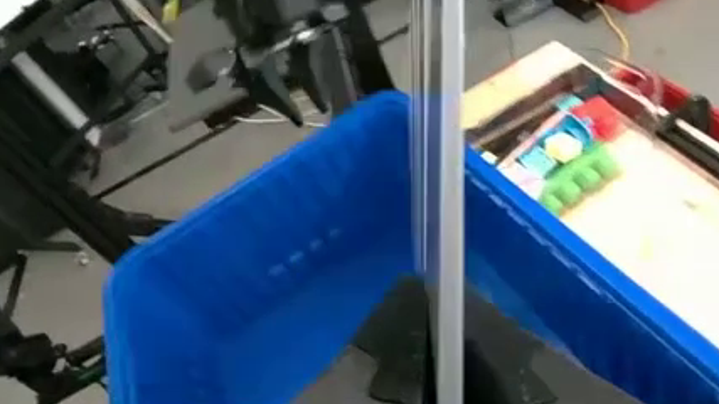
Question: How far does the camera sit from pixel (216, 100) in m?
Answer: 1.05

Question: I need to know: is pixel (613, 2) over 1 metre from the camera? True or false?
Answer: true

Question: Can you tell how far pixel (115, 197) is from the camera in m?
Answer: 2.91

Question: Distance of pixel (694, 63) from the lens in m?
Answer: 1.88

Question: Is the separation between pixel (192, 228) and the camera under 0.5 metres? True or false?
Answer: false

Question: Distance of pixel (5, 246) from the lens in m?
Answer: 2.75

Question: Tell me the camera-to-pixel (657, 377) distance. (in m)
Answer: 0.41

